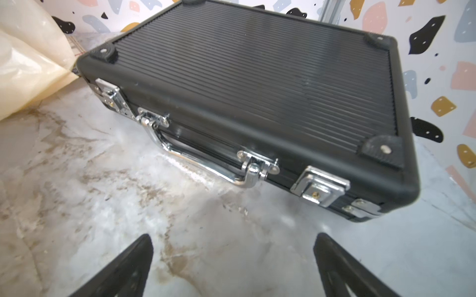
For this frame, decide whether the end effector is aligned with the black ribbed hard case near x=285, y=86 to within 0.037 m. True or false?
False.
Would the hand remain short of the black ribbed hard case near x=285, y=86 following a 0.17 m forward move along its axis? True or false?
False.
